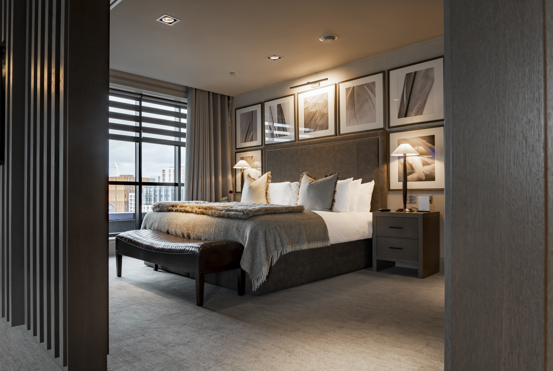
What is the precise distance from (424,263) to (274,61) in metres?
3.17

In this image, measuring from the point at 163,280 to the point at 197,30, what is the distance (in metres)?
2.70

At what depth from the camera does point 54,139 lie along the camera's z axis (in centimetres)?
172

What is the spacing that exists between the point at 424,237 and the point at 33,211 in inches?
133

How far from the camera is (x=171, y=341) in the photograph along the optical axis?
6.93 ft

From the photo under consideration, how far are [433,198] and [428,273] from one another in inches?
34.3

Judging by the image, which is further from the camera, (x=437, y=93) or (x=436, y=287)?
(x=437, y=93)

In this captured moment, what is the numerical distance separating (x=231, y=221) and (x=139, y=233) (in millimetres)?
1174

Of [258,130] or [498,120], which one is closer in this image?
[498,120]

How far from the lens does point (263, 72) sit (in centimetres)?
542

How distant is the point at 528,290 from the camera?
629 millimetres

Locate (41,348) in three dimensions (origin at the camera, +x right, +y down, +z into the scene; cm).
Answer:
(-126, 87, 195)

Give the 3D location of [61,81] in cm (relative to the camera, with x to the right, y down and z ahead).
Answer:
(-99, -48, 167)

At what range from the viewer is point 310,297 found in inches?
119

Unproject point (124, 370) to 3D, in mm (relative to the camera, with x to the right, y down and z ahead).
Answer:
(-737, 895, 1762)

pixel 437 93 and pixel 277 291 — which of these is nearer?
pixel 277 291

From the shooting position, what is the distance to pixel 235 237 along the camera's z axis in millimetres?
3139

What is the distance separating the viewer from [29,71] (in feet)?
7.06

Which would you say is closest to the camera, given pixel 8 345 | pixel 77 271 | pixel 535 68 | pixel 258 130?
pixel 535 68

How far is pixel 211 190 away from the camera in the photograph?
21.1ft

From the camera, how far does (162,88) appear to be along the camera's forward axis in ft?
19.3

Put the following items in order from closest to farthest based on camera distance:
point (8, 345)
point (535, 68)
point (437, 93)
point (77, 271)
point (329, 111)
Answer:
point (535, 68) → point (77, 271) → point (8, 345) → point (437, 93) → point (329, 111)

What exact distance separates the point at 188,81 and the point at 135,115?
1004 millimetres
